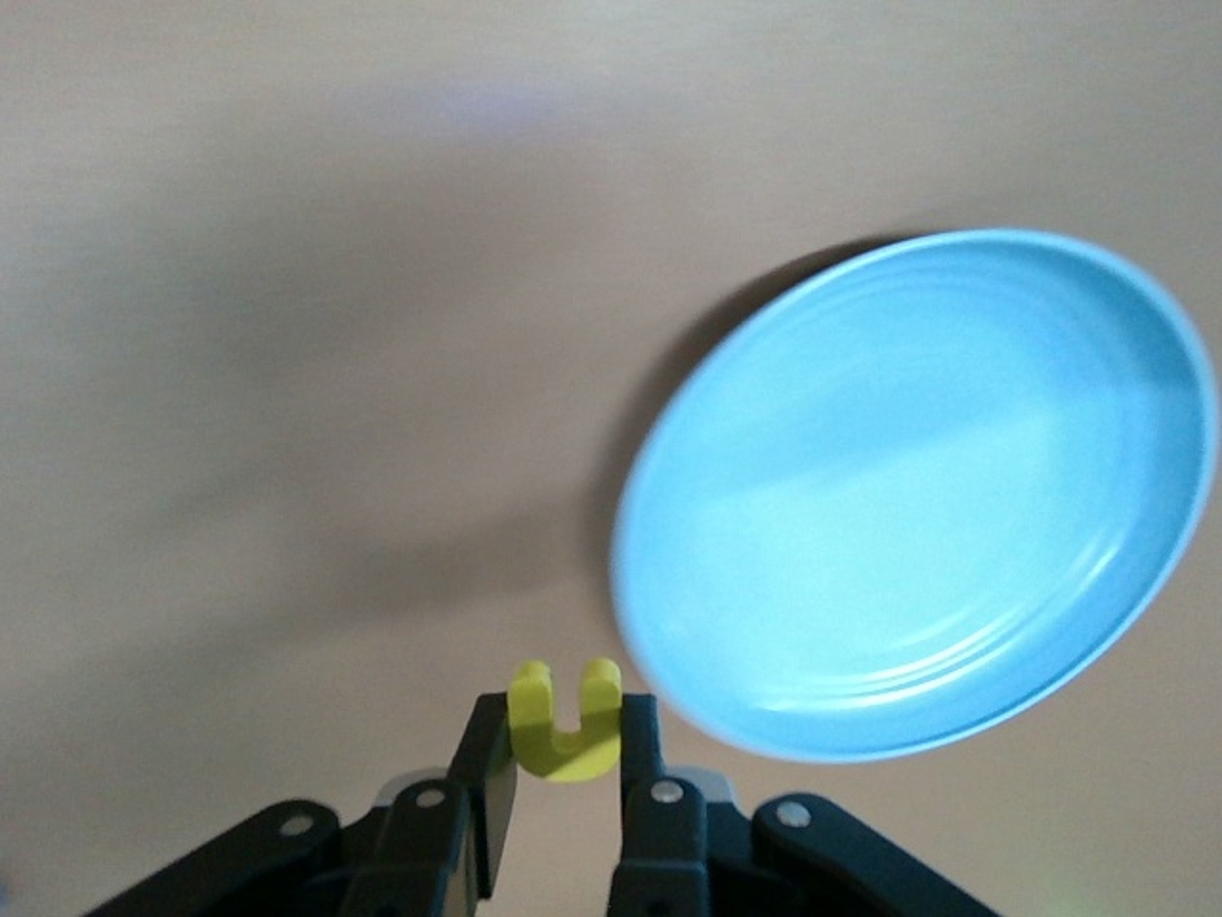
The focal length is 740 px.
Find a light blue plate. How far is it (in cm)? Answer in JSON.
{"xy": [927, 482], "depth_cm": 25.4}
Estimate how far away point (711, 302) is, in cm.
22.1
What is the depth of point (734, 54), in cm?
19.2
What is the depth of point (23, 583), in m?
0.239
